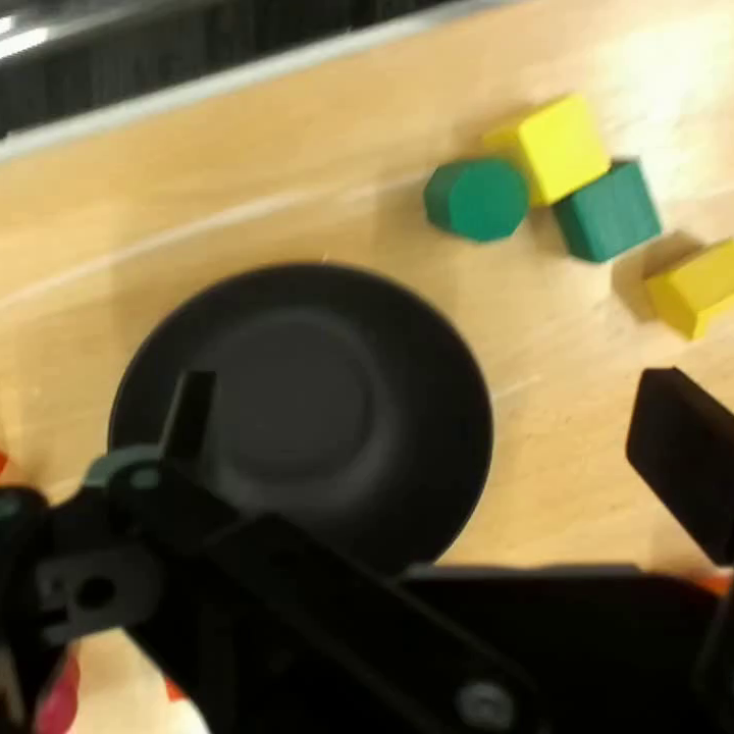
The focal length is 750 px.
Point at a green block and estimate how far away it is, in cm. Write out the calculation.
Position in the image: (606, 215)
Edges: (592, 183), (624, 250)
Size in the image = √((624 - 592)² + (250 - 183)²) = 74 px
Real size ≈ 3.7 cm
Depth = focal length · real size / size in the image = 750 · 3.7 / 74 = 37.5 cm
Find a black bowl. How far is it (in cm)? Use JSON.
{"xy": [348, 441], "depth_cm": 39.3}
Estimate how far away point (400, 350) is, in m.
0.372
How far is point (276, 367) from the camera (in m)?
0.377
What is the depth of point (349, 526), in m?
0.389
